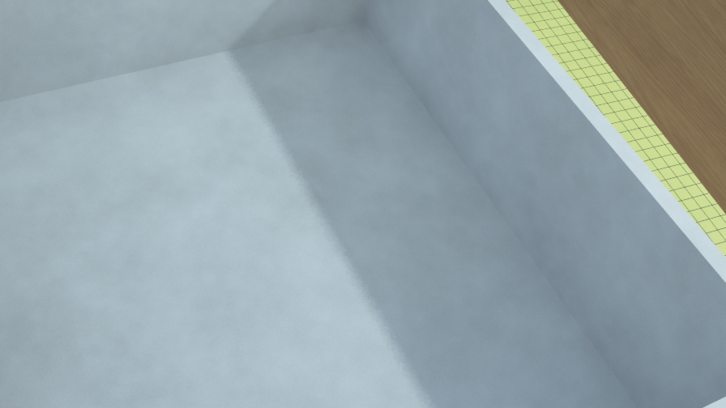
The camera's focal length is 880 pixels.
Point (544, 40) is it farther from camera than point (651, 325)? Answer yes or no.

Yes.

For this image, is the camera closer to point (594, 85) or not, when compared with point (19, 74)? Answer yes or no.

No.

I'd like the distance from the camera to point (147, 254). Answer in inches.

Somewhere near 19.9 inches.

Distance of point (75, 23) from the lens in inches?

I'd estimate 21.5 inches.

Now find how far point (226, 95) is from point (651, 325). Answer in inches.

Straight line: 12.2 inches.

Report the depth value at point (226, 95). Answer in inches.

I'd say 23.4 inches.

